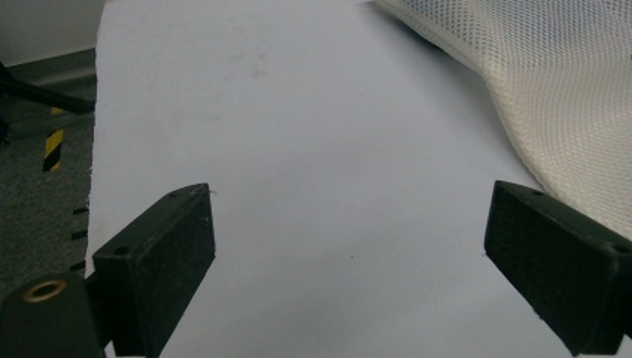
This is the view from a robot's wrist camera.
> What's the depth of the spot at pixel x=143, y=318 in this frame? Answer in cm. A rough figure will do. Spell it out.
Six centimetres.
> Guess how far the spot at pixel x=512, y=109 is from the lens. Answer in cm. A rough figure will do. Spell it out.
Nineteen centimetres.
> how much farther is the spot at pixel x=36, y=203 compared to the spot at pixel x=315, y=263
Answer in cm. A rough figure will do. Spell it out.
Eighty-four centimetres.
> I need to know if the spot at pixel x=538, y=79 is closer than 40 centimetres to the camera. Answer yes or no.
Yes.
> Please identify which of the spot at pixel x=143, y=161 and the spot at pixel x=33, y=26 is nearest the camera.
The spot at pixel x=143, y=161.
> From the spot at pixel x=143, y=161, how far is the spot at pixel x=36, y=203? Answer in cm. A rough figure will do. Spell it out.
One hundred eleven centimetres.
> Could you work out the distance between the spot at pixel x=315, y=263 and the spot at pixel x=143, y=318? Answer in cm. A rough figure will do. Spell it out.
Ten centimetres.
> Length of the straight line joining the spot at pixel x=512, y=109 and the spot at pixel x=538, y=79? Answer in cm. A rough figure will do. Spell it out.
Four centimetres.
